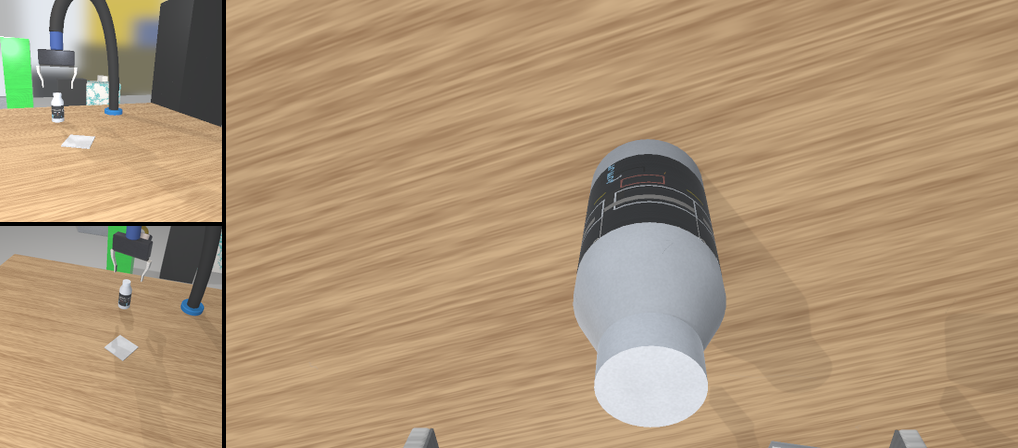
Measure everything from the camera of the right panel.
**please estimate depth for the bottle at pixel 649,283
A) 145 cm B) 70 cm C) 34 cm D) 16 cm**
D) 16 cm

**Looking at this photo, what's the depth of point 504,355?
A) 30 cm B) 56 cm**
A) 30 cm

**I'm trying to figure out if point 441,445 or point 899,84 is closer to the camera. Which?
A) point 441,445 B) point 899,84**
B) point 899,84

